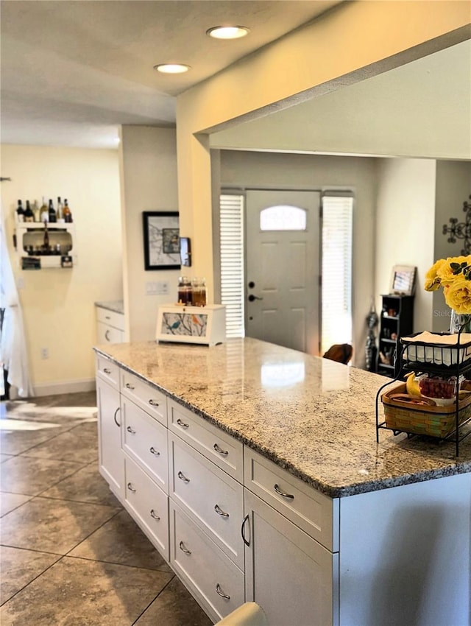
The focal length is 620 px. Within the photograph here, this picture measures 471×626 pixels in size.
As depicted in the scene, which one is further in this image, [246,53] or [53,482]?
[53,482]

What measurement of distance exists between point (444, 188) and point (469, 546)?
4.42 m

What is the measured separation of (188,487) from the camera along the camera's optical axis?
2.50 metres

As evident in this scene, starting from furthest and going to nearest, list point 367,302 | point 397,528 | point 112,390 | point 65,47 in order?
point 367,302 → point 112,390 → point 65,47 → point 397,528

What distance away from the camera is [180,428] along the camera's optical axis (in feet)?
8.30

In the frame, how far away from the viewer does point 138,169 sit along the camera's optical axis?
513 cm

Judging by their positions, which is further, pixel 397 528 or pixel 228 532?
pixel 228 532

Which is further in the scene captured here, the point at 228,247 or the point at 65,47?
the point at 228,247

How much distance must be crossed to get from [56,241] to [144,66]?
10.3ft

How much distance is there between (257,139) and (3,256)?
9.45 ft

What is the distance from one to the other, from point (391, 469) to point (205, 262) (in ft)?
8.30

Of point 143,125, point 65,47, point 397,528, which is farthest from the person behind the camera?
point 143,125

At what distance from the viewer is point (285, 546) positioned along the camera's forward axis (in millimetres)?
1785

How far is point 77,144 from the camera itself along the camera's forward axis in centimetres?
587

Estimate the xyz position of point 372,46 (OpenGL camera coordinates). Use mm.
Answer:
(489, 954, -2211)

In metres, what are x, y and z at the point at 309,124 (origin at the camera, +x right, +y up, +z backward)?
(0.50, 1.27, -4.16)

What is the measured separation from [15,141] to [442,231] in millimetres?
4012

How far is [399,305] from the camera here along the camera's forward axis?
5852 millimetres

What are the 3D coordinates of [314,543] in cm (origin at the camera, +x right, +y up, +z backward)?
(21, -61, -163)

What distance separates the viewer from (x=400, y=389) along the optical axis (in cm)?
196

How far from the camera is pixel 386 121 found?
14.1ft

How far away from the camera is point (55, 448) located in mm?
4504

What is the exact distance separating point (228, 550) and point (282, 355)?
132cm
